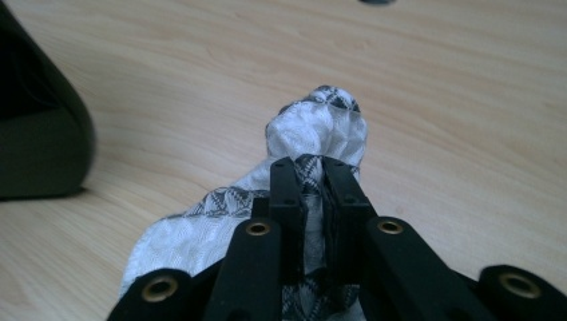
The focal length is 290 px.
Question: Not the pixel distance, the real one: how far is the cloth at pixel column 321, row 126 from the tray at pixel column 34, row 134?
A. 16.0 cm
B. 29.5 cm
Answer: A. 16.0 cm

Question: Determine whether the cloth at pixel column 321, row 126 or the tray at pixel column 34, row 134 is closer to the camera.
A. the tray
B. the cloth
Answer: B. the cloth

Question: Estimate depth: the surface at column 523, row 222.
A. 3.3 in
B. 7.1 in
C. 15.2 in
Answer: B. 7.1 in

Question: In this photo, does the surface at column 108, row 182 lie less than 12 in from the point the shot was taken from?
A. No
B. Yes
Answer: B. Yes

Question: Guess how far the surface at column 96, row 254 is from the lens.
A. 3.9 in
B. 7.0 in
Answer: B. 7.0 in

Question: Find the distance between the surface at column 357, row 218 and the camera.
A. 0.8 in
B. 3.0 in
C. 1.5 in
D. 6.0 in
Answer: B. 3.0 in

